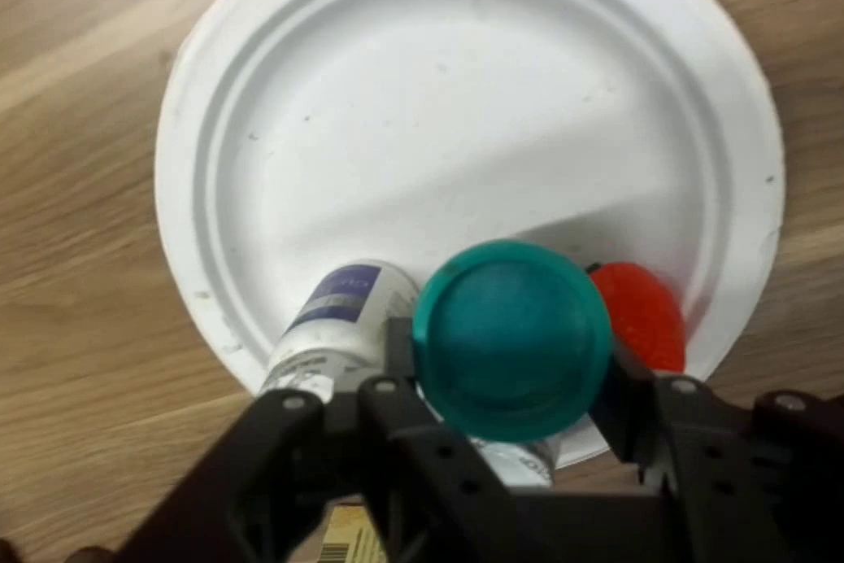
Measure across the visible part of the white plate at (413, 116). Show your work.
Physical span ≈ 21.5 cm
Edges: (155, 184), (783, 184)
Span in pixels = 783 - 155 = 628 px
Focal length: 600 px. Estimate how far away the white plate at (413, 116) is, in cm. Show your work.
Depth = focal length * physical span / span in pixels = 600 * 21.5 / 628 = 20.5 cm
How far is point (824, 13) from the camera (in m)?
0.185
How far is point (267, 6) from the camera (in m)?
0.194
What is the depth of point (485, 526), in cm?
7.8
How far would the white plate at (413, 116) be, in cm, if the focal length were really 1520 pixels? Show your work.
Depth = focal length * physical span / span in pixels = 1520 * 21.5 / 628 = 52.0 cm
